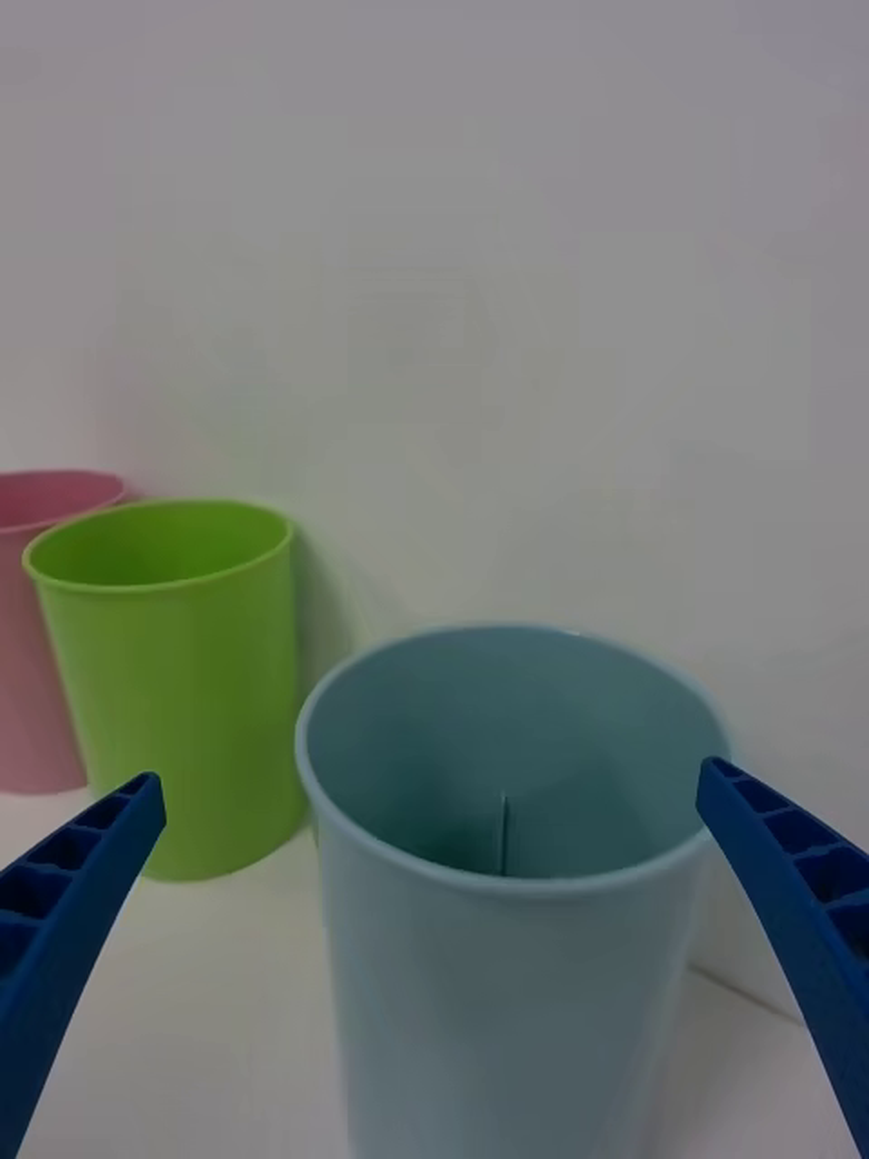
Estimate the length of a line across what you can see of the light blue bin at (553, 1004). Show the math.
Actual size ≈ 12.9 cm
Edges: (323, 892), (696, 892)
Size in pixels = 696 − 323 = 373 px
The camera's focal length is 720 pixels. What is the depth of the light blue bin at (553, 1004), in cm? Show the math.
Depth = focal length × actual size ÷ size in pixels = 720 × 12.9 ÷ 373 = 24.9 cm
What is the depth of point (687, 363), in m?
0.316
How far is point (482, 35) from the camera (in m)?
0.324
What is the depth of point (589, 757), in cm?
34.2
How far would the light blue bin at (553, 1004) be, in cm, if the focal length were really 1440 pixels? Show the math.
Depth = focal length × actual size ÷ size in pixels = 1440 × 12.9 ÷ 373 = 49.8 cm
